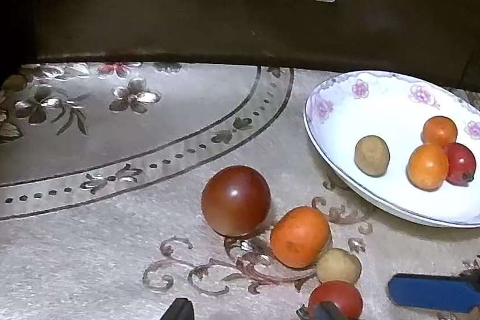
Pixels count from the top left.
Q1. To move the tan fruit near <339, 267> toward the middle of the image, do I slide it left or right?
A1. left

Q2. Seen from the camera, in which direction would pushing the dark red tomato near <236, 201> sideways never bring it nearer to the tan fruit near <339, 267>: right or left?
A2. left

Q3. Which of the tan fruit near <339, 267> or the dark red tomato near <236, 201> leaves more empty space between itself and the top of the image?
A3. the tan fruit

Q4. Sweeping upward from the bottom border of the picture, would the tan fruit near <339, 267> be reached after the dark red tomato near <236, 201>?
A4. no

